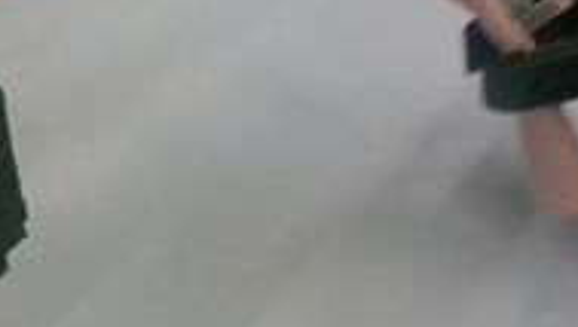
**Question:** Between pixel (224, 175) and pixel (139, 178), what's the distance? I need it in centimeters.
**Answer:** About 4.6 cm, straight-line.

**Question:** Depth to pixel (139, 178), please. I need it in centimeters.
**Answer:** About 35.9 cm from the camera.

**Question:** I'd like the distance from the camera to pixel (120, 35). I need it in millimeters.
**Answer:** Somewhere near 444 mm.

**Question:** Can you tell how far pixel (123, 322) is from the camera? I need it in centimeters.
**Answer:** 30.1 cm from the camera.

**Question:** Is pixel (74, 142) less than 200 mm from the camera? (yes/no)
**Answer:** no

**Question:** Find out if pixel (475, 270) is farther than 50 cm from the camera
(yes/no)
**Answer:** no

